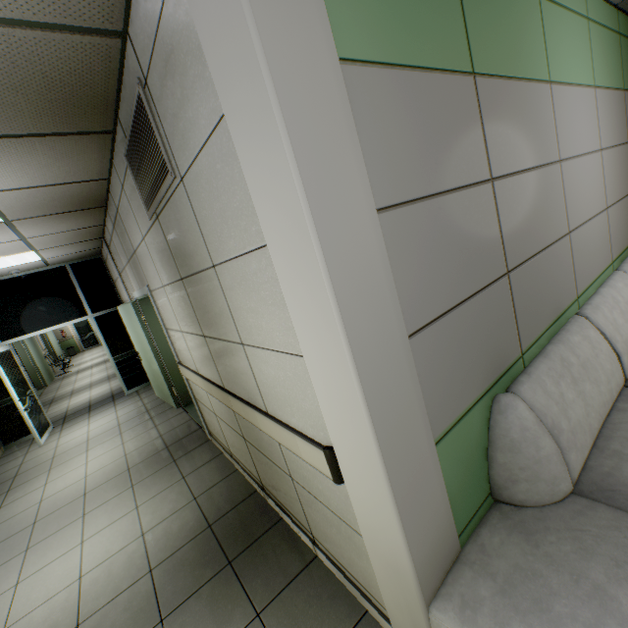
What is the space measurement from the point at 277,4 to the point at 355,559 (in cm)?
240

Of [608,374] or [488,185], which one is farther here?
[608,374]

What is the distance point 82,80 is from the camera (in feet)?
5.77

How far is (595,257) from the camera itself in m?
2.60

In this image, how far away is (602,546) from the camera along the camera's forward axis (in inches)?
47.8

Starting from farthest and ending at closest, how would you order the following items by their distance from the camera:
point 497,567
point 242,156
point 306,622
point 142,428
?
point 142,428 > point 306,622 > point 497,567 > point 242,156

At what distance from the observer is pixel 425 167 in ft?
4.28

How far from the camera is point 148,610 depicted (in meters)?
2.20

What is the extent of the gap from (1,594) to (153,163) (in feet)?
12.7

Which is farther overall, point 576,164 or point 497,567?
point 576,164

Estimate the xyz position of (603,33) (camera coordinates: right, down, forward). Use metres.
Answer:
(2.53, -2.44, 2.74)

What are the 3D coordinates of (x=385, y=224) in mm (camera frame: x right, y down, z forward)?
(265, -334, 1168)

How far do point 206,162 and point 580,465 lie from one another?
2281 mm

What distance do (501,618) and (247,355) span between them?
5.14 feet

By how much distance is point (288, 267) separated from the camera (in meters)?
1.12

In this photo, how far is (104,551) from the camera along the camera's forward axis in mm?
2857

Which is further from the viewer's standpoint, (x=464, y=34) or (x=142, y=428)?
(x=142, y=428)

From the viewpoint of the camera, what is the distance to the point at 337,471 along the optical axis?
4.60ft

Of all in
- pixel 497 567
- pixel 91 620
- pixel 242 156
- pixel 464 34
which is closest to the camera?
pixel 242 156

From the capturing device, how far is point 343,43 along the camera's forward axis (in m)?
1.05

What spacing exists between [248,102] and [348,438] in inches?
47.7

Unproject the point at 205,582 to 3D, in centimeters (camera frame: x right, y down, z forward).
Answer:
(-79, 194, 227)

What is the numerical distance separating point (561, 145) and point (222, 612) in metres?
3.87
